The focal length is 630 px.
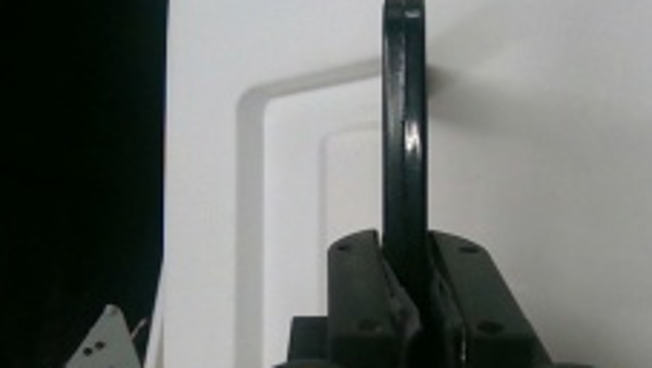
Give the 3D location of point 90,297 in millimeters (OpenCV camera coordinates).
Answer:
(-435, 211, 1151)

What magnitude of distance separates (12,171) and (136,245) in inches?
9.89

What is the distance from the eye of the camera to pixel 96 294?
1.155 m

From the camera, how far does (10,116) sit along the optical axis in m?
1.052

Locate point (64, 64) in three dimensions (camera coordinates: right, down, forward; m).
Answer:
(-0.442, -0.199, 1.096)

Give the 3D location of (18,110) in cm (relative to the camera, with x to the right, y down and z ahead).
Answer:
(-50.4, -11.8, 105.7)

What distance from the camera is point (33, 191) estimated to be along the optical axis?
3.550 feet

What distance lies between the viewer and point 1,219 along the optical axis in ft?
3.456

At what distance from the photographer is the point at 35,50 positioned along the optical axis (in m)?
1.065

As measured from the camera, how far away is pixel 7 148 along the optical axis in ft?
3.450

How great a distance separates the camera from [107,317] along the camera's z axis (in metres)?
0.348

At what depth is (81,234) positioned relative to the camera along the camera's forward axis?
1138mm

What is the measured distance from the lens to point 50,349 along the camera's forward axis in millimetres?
1107
